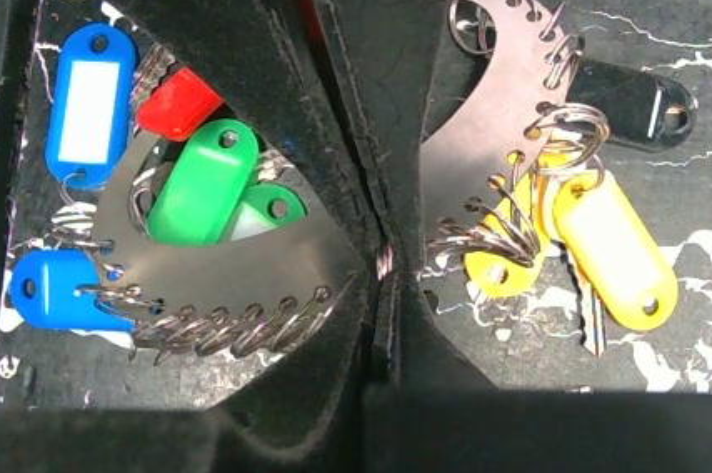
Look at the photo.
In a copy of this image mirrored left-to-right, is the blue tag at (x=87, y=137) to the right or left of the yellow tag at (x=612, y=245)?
Right
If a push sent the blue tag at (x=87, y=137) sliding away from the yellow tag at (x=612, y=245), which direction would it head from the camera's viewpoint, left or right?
Left
